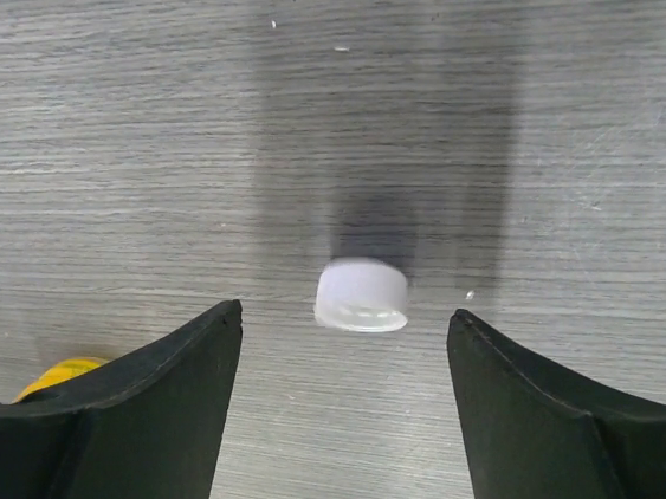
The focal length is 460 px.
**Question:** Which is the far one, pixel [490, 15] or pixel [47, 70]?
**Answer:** Pixel [47, 70] is further.

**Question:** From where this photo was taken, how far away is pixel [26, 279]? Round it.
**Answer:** I'd estimate 8 inches.

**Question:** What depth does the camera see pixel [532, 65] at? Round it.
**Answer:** 5 inches.

